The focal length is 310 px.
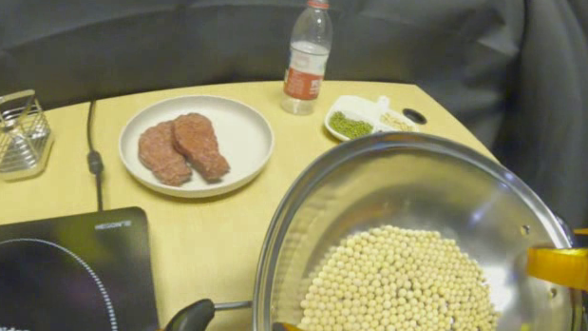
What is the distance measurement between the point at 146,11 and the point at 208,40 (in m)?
0.106

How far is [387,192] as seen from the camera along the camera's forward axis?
215mm

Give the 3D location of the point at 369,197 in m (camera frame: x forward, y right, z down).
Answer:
(0.208, 0.054, 0.024)

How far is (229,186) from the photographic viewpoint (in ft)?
0.828

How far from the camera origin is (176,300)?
17.6 centimetres

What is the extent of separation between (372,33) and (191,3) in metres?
0.313

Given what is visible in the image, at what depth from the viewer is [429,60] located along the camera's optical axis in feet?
1.882

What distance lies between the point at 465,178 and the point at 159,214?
25.6cm

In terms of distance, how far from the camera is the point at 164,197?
244 mm

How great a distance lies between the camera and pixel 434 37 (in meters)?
0.527

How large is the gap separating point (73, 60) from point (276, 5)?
31.6 cm

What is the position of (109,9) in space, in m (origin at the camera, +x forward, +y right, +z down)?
(0.308, -0.228, -0.254)

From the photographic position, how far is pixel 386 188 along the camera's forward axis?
21.3 cm

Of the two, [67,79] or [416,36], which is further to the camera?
[416,36]

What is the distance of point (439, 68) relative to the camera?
0.597 metres

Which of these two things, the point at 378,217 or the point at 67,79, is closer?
the point at 378,217

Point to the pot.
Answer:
(417, 280)

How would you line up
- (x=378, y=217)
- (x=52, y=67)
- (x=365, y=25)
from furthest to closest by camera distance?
(x=365, y=25), (x=52, y=67), (x=378, y=217)
